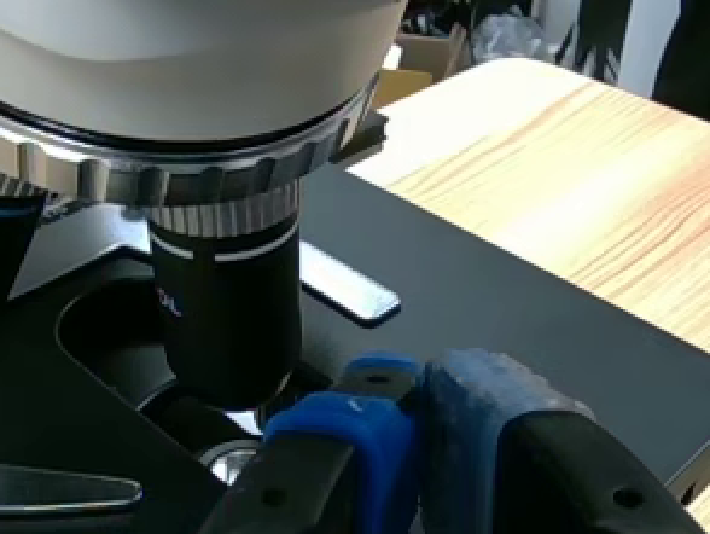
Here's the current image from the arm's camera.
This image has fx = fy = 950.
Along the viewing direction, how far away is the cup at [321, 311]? I don't see the cup anywhere in the frame.
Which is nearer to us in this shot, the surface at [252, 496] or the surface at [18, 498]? The nearer one is the surface at [252, 496].
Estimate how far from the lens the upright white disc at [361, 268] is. I don't see an upright white disc.
